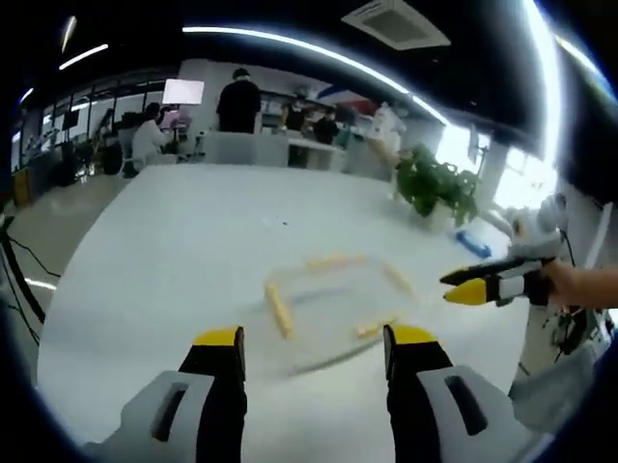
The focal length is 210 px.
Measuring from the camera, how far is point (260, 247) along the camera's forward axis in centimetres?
40.3

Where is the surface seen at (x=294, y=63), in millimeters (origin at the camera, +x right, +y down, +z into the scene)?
(-413, -3364, 2993)

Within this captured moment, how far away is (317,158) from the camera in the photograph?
308.6 cm

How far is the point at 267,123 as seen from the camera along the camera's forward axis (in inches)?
155.02

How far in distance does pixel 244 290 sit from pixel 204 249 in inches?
5.33

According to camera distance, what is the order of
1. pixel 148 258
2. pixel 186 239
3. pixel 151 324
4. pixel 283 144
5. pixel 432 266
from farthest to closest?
pixel 283 144 → pixel 432 266 → pixel 186 239 → pixel 148 258 → pixel 151 324

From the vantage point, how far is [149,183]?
0.58 m

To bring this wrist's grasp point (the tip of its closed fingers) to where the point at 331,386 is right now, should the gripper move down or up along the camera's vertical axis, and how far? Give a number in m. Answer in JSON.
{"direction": "down", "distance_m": 0.122}

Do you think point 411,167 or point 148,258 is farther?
point 411,167

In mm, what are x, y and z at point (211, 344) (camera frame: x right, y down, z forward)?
(-50, 53, 79)

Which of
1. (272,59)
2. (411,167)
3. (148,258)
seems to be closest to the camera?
(148,258)

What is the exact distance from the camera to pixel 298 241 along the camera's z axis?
453 mm

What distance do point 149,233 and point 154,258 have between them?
0.321ft

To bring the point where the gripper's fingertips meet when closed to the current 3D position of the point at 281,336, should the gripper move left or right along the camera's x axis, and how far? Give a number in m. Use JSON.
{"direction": "left", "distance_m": 0.040}

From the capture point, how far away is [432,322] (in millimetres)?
296

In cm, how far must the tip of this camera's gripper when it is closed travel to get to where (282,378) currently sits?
13.0

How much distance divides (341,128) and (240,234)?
13.003ft

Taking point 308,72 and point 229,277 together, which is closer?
point 229,277

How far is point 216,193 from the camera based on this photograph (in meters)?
0.61

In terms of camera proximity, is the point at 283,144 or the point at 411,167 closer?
the point at 411,167

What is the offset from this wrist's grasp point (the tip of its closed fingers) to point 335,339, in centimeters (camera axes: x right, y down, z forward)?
(3.0, 9.0, 12.4)

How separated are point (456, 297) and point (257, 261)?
31.8 cm

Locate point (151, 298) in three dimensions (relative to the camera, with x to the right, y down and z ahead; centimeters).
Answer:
(-24.2, 9.6, 22.0)

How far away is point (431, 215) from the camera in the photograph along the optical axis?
64.9 centimetres

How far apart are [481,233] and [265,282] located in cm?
119.2

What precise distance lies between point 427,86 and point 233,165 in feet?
13.35

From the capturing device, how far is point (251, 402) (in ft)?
0.49
